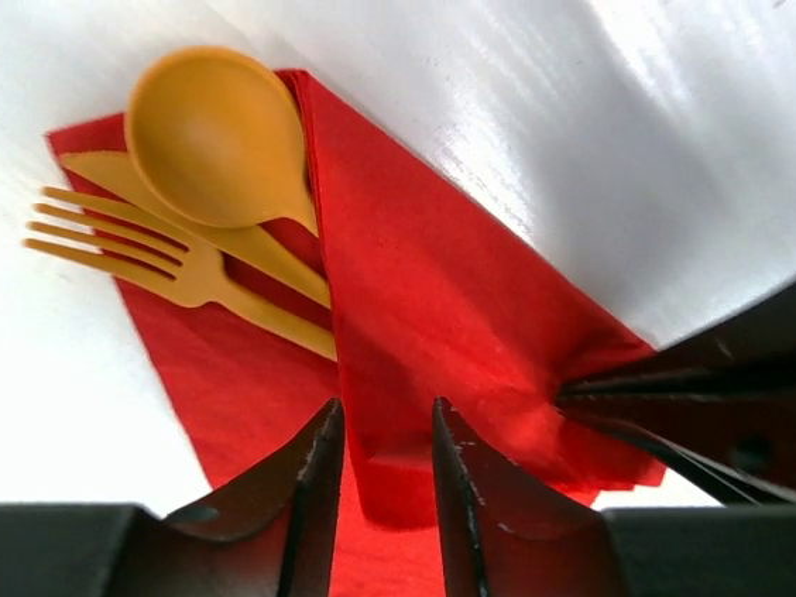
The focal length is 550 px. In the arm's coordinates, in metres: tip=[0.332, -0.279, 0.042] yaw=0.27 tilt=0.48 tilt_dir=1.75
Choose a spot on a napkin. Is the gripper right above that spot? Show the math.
Napkin: at (448, 306)
Spot straight below the gripper: (382, 364)
Offset right in the image ≈ 0.020 m
Offset up in the image ≈ 0.018 m
Image right, in the arm's axes = (cos(yaw), sin(yaw)) = (cos(0.27), sin(0.27)) = (0.964, 0.267)
Image up, in the arm's axes = (-sin(yaw), cos(yaw)) = (-0.267, 0.964)
Move = offset right × image right + offset up × image up = 0.020 × (0.964, 0.267) + 0.018 × (-0.267, 0.964) = (0.014, 0.023) m
New position = tip + move = (0.332, -0.279) + (0.014, 0.023) = (0.346, -0.256) m
Length of the move = √(0.014² + 0.023²) = 0.027 m
Lined up (within 0.02 m)? 0.027 ≥ 0.02, so no
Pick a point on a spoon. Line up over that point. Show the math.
Spoon: at (215, 137)
Spot straight below the gripper: (382, 364)
Offset right in the image ≈ -0.042 m
Offset up in the image ≈ 0.068 m
Image right, in the arm's axes = (cos(yaw), sin(yaw)) = (cos(0.27), sin(0.27)) = (0.964, 0.267)
Image up, in the arm's axes = (-sin(yaw), cos(yaw)) = (-0.267, 0.964)
Move = offset right × image right + offset up × image up = -0.042 × (0.964, 0.267) + 0.068 × (-0.267, 0.964) = (-0.059, 0.054) m
New position = tip + move = (0.332, -0.279) + (-0.059, 0.054) = (0.273, -0.225) m
Length of the move = √((-0.059)² + 0.054²) = 0.080 m
Already lined up (within 0.02 m)? 0.080 ≥ 0.02, so no
